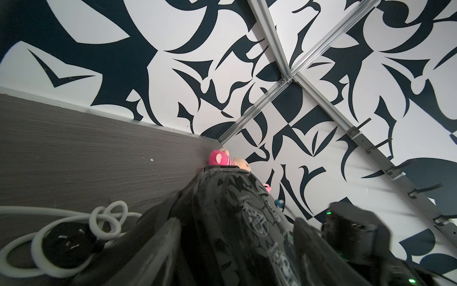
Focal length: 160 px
Q1. Which way and how far, horizontally and vertically, to line the fingers up with the black plug near (x=66, y=244)? [metres]
A1. 0.191 m left, 0.097 m down

Q2. How far in front of the tool tip does the black plug near (x=66, y=244) sit along the tool axis, ignoring sideways offset? [metres]
A2. 0.050 m

